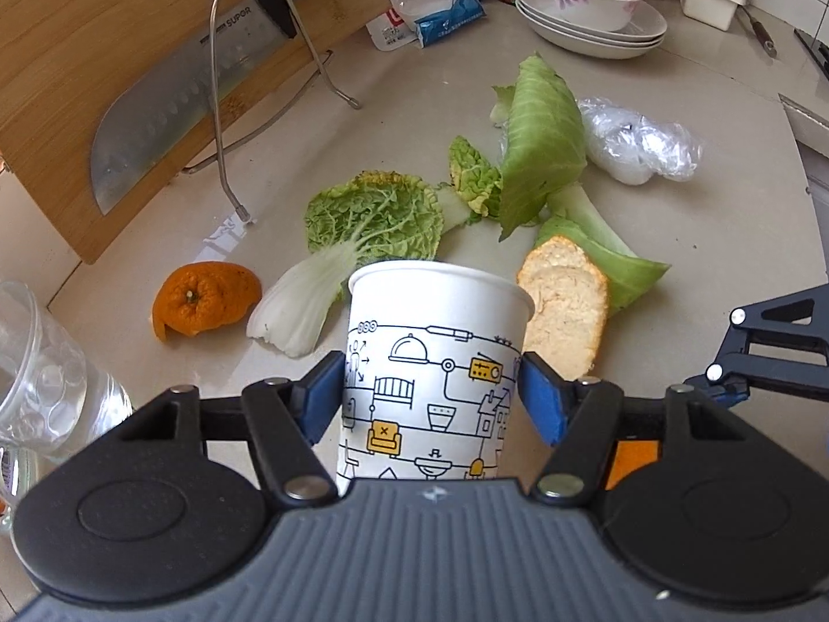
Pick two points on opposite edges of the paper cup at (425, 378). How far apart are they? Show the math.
Physical size: about 5.2 cm
Edges: (345, 373), (515, 384)
Size in the image = sqrt((515 - 345)^2 + (384 - 373)^2) = 170 px
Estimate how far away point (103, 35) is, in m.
0.170
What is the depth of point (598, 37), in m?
0.369
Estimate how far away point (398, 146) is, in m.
0.323
